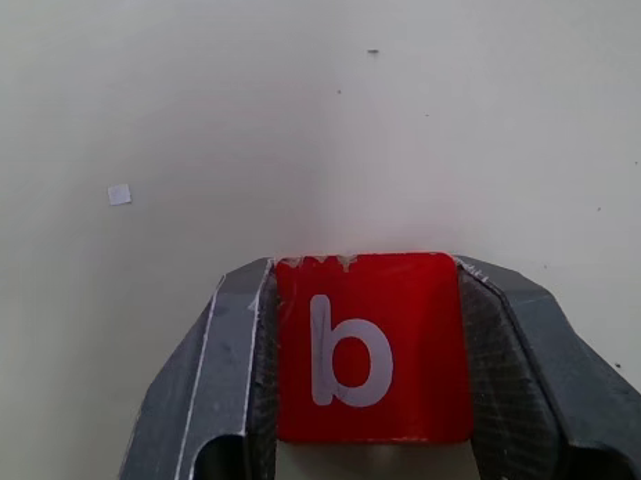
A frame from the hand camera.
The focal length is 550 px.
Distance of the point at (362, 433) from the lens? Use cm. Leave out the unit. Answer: 9.0
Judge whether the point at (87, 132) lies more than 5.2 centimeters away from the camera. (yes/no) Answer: Yes
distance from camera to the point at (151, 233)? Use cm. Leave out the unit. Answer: 11.7
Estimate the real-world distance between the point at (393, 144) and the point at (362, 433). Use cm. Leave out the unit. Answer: 6.6
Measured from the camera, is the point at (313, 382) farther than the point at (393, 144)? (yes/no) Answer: No
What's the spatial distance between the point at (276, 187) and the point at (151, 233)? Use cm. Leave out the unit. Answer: 2.9
